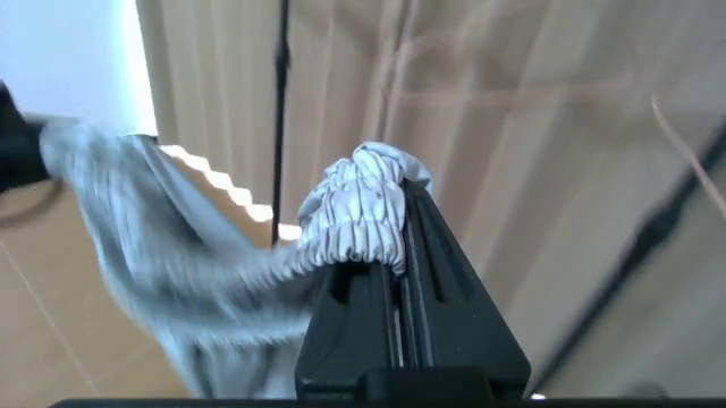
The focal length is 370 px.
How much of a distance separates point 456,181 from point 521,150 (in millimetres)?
168

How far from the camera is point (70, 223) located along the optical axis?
134.0 centimetres

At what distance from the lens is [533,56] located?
669 millimetres

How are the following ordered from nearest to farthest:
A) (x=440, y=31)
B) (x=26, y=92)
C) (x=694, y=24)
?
1. (x=694, y=24)
2. (x=440, y=31)
3. (x=26, y=92)

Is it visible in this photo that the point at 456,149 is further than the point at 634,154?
Yes

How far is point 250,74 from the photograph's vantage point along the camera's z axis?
1.075 metres

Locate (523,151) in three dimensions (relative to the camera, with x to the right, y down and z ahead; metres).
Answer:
(0.337, -0.111, 0.763)

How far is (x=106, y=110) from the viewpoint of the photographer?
1619mm

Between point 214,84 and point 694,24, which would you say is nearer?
point 694,24

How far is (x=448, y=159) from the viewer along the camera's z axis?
86.4 centimetres

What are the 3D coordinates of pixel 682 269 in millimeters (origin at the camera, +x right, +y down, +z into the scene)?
(627, 127, 711)

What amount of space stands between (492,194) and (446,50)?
1.096 ft

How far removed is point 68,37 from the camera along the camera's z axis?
1421 millimetres

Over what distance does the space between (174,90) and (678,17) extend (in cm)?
139.8

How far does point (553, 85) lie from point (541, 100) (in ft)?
0.107

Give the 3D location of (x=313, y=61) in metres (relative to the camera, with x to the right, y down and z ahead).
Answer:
(-0.123, -0.367, 0.941)

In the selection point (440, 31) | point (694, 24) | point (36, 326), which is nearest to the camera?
point (694, 24)

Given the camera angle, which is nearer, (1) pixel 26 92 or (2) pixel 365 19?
(2) pixel 365 19

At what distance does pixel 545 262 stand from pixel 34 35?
6.350ft

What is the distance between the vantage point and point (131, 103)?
1601 millimetres

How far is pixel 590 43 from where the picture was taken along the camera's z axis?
2.020 ft

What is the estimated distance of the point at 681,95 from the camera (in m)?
0.583

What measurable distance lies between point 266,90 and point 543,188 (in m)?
0.786
